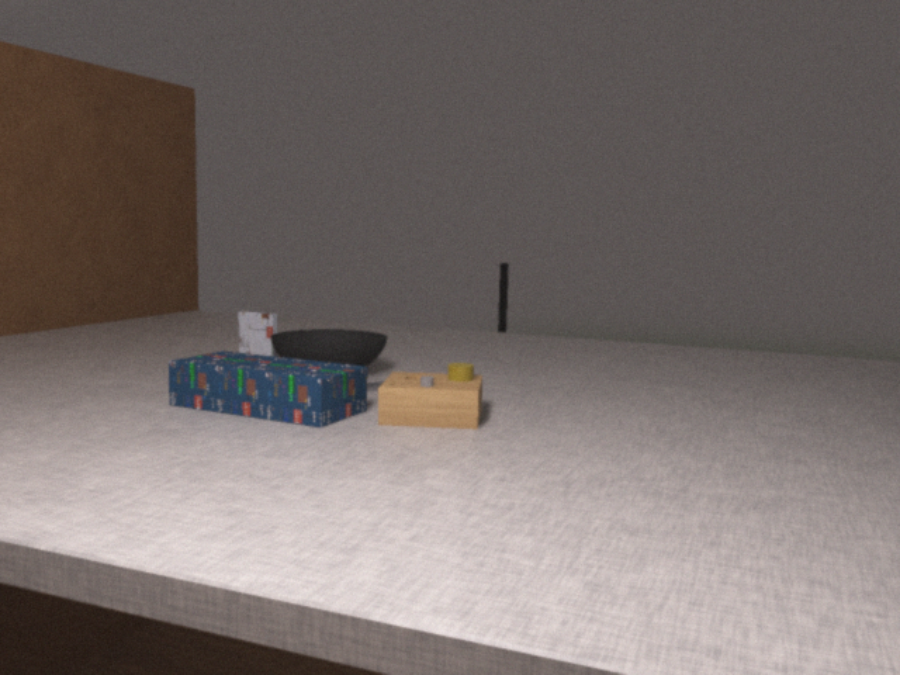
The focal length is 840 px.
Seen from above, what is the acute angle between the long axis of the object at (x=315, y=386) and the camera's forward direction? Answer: 65°.
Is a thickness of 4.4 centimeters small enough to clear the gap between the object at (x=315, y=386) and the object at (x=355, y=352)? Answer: Yes.
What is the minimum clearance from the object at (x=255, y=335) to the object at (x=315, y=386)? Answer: 14.2 centimeters.
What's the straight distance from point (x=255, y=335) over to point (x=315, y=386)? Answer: 32.8 centimeters.
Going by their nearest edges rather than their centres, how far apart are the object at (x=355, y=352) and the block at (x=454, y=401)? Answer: 12.0 centimeters.
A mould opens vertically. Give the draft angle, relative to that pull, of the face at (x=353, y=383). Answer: 0°.
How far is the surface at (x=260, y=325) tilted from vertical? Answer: 0°.
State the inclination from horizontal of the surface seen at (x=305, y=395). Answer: 90°.
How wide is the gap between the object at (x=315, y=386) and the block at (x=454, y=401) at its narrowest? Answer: 2.1 centimeters.
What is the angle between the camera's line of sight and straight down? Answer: 82°.
